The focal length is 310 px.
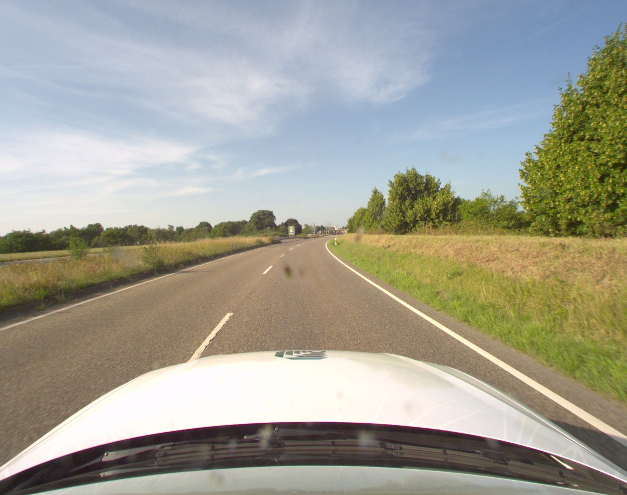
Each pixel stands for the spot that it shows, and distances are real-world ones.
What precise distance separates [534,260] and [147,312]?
27.0 feet

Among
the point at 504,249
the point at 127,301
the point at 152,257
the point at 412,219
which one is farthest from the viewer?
the point at 412,219

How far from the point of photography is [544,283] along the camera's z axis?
19.0 feet

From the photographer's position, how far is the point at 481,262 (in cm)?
844

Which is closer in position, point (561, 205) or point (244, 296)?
point (244, 296)

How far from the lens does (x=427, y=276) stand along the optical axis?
31.6ft

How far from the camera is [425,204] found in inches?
897

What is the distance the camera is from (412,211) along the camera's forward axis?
73.1 feet

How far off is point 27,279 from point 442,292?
32.1ft

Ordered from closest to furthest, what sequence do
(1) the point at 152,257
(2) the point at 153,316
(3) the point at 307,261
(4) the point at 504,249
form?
(2) the point at 153,316 < (4) the point at 504,249 < (1) the point at 152,257 < (3) the point at 307,261

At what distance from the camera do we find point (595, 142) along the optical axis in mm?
8300

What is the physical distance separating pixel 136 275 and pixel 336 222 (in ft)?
175

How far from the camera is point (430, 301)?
680cm

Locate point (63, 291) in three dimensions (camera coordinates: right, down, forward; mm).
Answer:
(-6052, 1043, 7259)

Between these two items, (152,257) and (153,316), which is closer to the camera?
(153,316)

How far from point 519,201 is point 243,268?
34.9 ft

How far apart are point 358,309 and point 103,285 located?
7213mm

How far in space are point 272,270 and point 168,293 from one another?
17.8ft

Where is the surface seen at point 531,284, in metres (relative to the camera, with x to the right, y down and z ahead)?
(3.98, 0.66, 6.02)

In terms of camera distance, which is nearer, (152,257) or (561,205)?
(561,205)

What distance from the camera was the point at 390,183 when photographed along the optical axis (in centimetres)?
2420

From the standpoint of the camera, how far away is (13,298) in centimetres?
597

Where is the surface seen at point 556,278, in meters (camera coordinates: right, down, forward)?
(4.11, 0.51, 5.60)
